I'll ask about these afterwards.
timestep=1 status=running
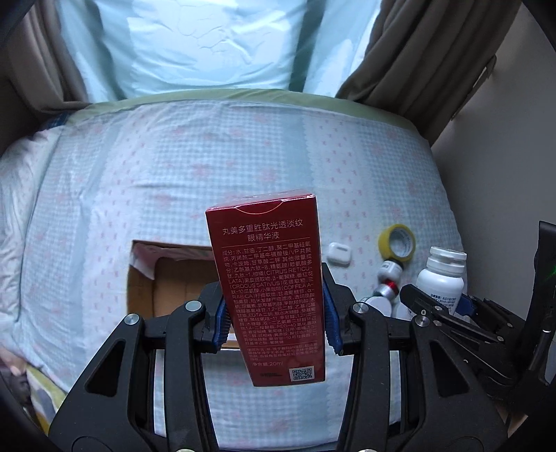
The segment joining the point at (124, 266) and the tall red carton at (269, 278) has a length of 48.1 cm.
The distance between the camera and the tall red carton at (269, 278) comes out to 8.1 cm.
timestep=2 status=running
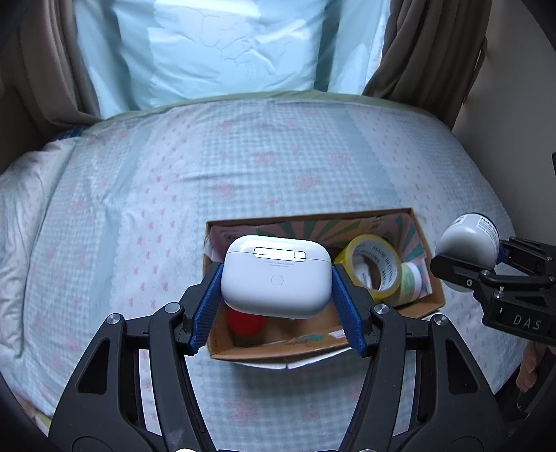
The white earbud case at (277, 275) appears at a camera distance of 9.8 cm.
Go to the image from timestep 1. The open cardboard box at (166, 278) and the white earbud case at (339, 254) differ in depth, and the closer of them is the open cardboard box.
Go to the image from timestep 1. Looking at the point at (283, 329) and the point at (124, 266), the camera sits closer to the point at (283, 329).
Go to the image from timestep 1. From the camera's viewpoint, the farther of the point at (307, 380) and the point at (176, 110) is the point at (176, 110).
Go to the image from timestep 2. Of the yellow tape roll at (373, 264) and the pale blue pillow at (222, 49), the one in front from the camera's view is the yellow tape roll.
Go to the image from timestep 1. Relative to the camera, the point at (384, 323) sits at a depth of 6.5 cm.
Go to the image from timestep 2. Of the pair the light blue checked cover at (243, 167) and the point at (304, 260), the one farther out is the light blue checked cover at (243, 167).
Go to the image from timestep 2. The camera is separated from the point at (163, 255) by 33.6 cm.
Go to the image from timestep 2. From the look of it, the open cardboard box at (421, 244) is 26.9 cm from the camera.
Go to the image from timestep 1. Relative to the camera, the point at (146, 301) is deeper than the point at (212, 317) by 26.7 cm.
